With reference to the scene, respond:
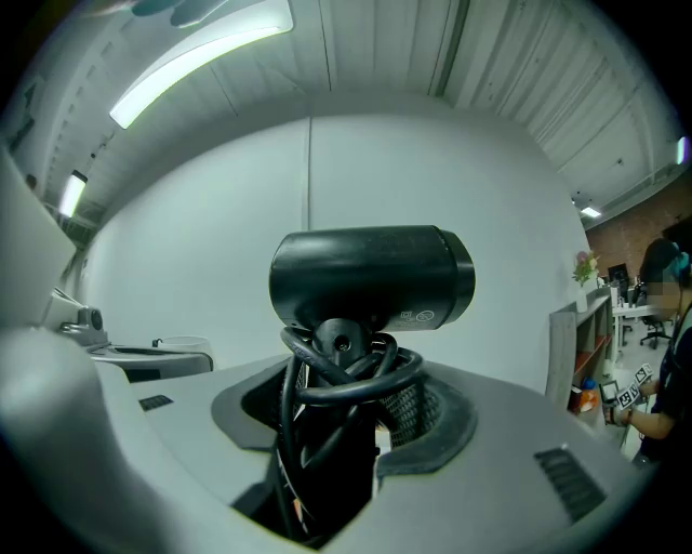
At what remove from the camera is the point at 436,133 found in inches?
25.69

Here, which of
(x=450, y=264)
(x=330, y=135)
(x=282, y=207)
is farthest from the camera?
(x=330, y=135)

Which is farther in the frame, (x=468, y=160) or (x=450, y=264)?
(x=468, y=160)

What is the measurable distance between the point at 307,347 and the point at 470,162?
1.013 meters

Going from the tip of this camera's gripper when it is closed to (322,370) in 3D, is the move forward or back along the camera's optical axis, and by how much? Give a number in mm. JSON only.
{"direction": "back", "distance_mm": 27}

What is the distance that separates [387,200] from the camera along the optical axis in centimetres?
55.6

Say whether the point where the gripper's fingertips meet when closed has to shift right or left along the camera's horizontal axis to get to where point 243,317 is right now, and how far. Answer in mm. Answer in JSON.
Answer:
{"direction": "left", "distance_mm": 336}

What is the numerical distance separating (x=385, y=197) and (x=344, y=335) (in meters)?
0.578

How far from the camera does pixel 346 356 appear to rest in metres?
0.093

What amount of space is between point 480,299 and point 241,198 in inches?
39.61

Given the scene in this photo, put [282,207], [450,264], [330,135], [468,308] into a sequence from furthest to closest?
[330,135], [282,207], [468,308], [450,264]

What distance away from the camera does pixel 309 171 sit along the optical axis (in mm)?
601

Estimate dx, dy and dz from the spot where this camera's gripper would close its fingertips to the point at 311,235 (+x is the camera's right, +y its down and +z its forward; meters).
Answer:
(-0.017, -0.080, 0.006)

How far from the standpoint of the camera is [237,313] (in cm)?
49.2

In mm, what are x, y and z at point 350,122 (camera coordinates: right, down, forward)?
(24, -787, 677)

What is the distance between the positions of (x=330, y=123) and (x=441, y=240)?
0.968 meters

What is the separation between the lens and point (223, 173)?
64.8cm

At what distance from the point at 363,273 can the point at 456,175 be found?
2.644 feet

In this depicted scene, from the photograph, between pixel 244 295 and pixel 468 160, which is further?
pixel 468 160

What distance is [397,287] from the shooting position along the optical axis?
98mm

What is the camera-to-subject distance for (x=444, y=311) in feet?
0.327

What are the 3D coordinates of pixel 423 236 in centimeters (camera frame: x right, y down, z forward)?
(5.3, -2.5, 10.4)

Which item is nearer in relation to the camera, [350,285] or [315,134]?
[350,285]

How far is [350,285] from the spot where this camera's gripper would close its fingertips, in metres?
0.047

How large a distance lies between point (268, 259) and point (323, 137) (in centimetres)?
63.5

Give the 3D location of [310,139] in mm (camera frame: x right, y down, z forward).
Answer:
(-171, -651, 654)

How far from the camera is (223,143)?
28.40 inches
